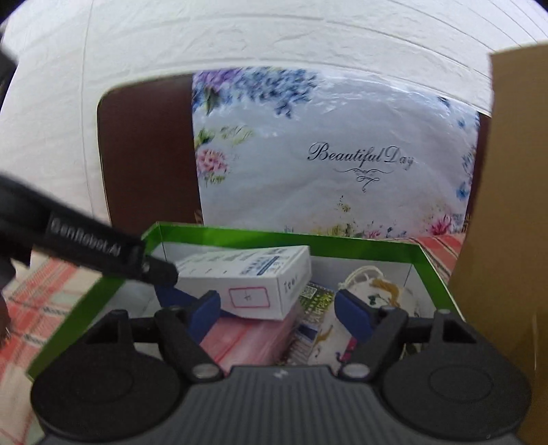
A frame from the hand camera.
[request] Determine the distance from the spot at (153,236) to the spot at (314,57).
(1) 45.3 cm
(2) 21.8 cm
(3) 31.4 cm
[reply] (3) 31.4 cm
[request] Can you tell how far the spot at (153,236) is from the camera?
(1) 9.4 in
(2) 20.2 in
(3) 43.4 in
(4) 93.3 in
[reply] (1) 9.4 in
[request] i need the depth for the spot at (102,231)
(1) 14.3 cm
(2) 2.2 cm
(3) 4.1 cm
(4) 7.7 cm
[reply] (4) 7.7 cm
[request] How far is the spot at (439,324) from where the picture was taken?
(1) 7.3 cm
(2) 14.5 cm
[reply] (1) 7.3 cm
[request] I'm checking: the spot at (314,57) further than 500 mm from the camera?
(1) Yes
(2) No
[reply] (2) No
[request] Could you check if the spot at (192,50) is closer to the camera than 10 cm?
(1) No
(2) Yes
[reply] (1) No
